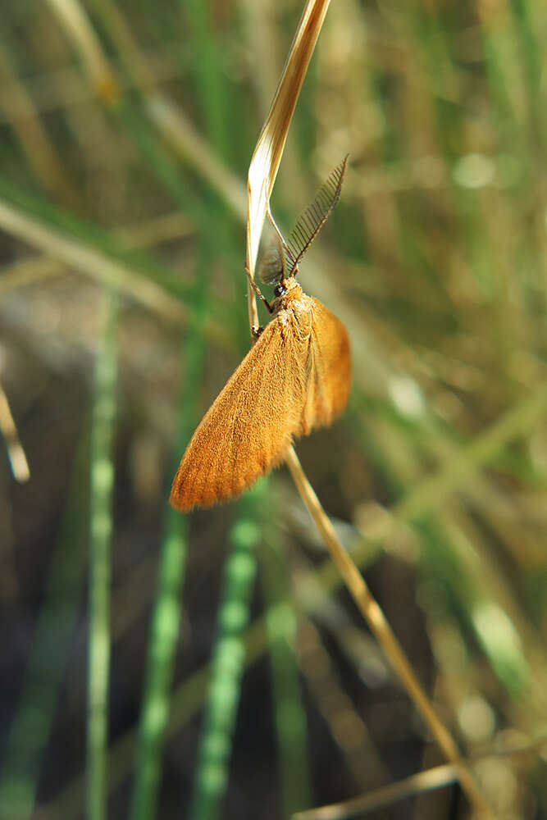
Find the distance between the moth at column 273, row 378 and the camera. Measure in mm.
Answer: The moth at column 273, row 378 sits about 58 millimeters away.
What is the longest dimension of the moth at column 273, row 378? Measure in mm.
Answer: Somewhere around 21 millimeters.
